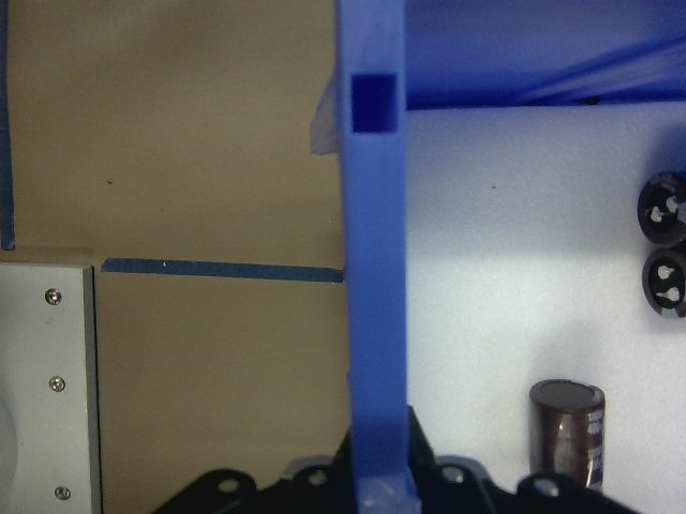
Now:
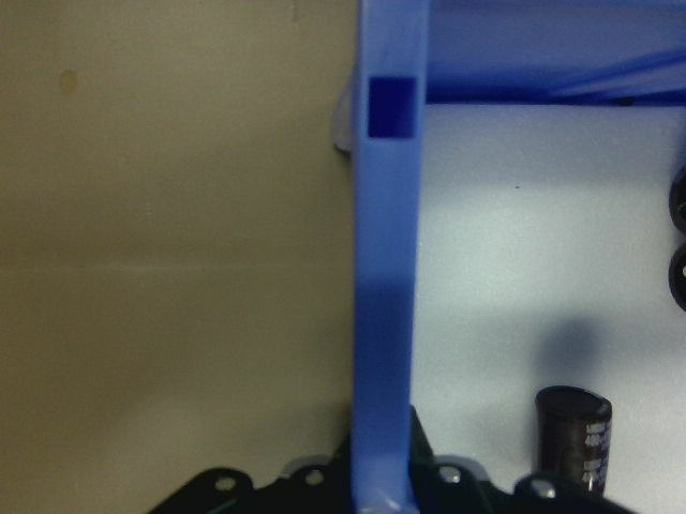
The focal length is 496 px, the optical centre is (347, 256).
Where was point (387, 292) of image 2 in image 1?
moved
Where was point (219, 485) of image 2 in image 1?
on the gripper
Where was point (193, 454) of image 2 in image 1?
[210, 48]
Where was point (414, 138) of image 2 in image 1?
moved
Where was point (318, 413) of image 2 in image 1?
[310, 20]
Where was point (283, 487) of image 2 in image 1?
on the gripper
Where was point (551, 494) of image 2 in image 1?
on the gripper
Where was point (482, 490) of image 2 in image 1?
on the gripper
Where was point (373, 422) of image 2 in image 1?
moved
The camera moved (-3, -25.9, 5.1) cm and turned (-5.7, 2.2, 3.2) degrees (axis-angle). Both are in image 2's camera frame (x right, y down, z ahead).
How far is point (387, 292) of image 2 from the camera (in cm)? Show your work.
Match in image 1: it moved, so can't triangulate
Depth ≈ 10.3 cm
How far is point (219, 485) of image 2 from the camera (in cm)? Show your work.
Match in image 1: it moves with the camera, so can't triangulate
Depth ≈ 10.7 cm
